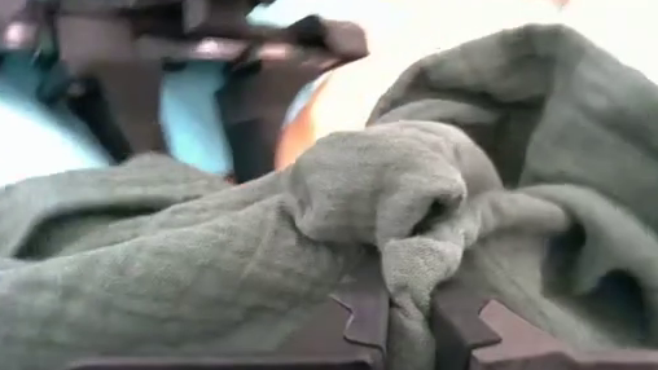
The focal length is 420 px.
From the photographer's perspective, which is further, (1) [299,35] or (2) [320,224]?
(1) [299,35]

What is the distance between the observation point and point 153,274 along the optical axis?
3.85 inches

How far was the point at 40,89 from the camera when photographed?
16.9 centimetres

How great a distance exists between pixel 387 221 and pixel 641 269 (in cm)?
8.8

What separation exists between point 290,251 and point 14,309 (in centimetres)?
6.3

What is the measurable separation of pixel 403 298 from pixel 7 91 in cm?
17.4

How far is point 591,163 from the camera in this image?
0.137 m

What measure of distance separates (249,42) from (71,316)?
0.450 ft

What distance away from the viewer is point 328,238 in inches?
3.98

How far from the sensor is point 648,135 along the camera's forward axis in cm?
12.8

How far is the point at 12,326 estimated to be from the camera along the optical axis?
0.096 metres

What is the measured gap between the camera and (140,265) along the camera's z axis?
99 millimetres

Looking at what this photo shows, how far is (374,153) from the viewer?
0.318 ft

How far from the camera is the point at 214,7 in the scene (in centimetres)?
17.4

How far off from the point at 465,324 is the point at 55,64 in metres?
0.164

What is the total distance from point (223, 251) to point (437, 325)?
0.053m

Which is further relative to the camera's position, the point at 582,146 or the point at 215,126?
the point at 215,126

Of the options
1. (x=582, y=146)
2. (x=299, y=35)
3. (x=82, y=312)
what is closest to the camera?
(x=82, y=312)

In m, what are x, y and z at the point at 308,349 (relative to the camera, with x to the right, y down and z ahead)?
(-0.003, 0.023, 0.057)

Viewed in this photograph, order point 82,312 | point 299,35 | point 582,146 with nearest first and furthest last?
point 82,312 → point 582,146 → point 299,35

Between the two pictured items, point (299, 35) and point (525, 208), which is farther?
point (299, 35)

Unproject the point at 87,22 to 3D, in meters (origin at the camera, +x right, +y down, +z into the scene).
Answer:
(-0.084, -0.057, 0.152)

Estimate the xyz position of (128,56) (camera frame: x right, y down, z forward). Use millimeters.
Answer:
(-73, -47, 158)
